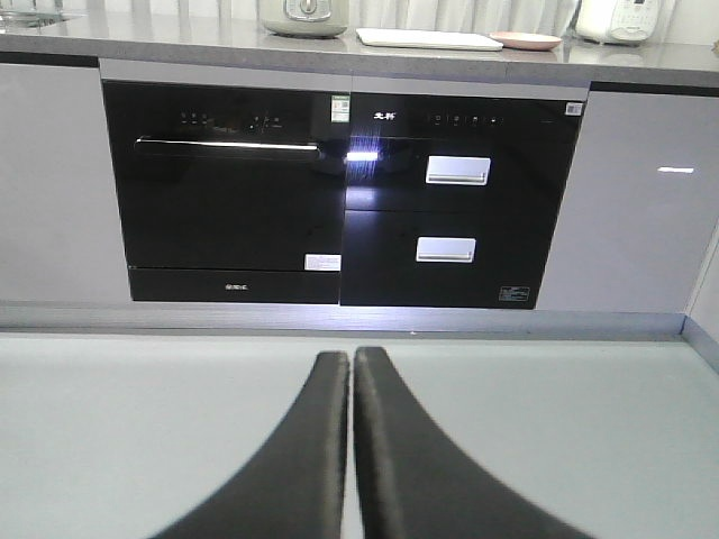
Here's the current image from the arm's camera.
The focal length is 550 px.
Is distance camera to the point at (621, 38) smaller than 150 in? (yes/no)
Yes

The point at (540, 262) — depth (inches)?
63.3 in

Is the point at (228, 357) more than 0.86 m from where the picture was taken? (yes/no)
Yes

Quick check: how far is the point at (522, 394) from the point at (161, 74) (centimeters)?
121.6 cm

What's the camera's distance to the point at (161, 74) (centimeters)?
130.6 cm

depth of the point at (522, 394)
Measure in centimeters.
148.5 cm

